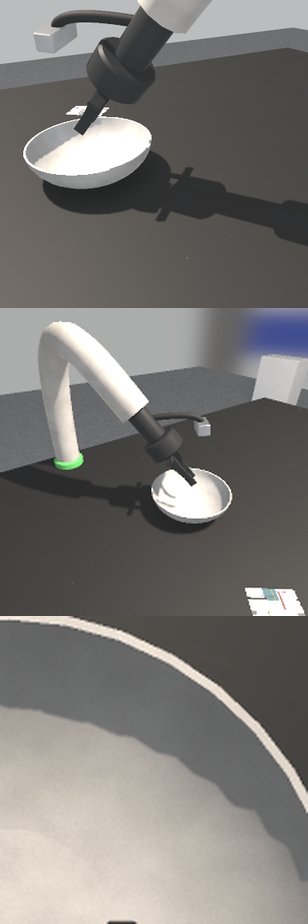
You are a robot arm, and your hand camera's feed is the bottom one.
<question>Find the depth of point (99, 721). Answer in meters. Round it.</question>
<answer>0.19 m</answer>
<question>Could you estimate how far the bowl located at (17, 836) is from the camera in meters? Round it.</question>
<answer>0.19 m</answer>
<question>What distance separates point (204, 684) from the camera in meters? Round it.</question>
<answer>0.17 m</answer>
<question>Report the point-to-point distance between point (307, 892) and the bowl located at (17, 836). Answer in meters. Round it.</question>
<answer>0.10 m</answer>
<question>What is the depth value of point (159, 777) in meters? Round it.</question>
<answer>0.20 m</answer>
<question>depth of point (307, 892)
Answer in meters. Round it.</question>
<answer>0.18 m</answer>
